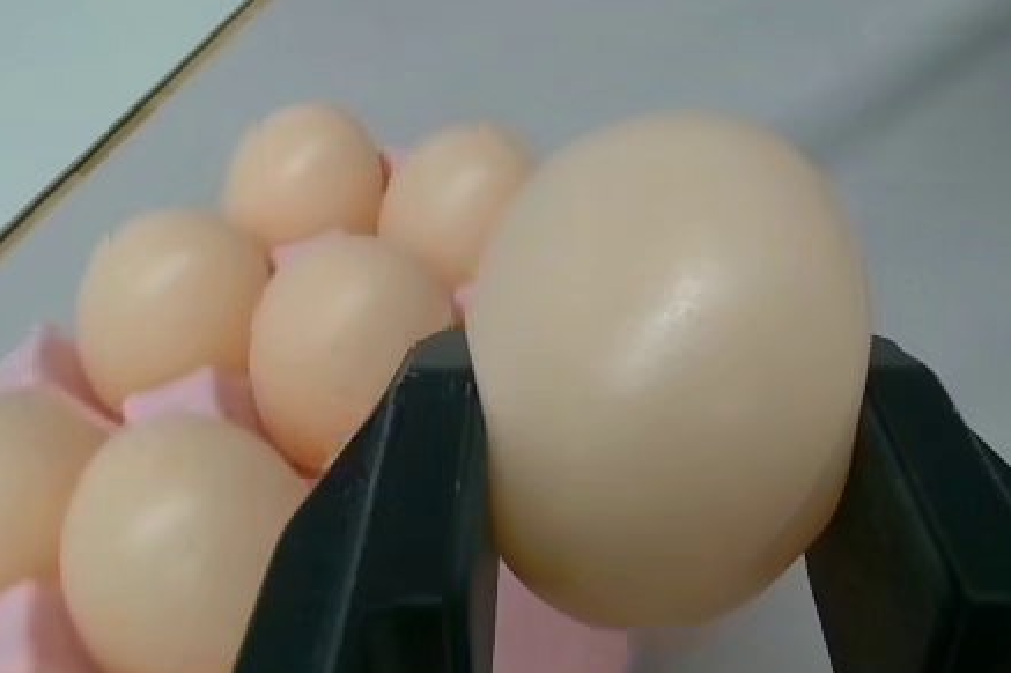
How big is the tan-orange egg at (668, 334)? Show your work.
Actual size: about 4.4 cm
Edge pixels: (640, 119), (707, 618)
Size in the image = sqrt((707 - 640)^2 + (618 - 119)^2) = 503 px
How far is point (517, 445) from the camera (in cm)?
7.4
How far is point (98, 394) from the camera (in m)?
0.167
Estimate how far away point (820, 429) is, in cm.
7.2
